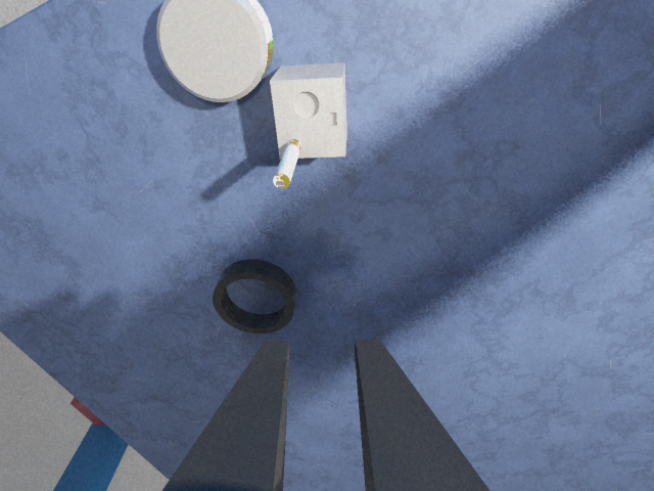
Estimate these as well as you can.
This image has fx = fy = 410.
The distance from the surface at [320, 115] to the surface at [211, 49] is 96 mm.
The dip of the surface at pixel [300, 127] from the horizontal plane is 0°.
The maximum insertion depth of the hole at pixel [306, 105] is 6 mm.
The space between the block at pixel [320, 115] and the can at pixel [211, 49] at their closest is 8 mm.
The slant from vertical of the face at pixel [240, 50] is 90°.
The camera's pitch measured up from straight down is 35°.
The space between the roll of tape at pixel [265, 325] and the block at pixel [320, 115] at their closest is 149 mm.
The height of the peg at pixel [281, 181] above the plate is 66 mm.
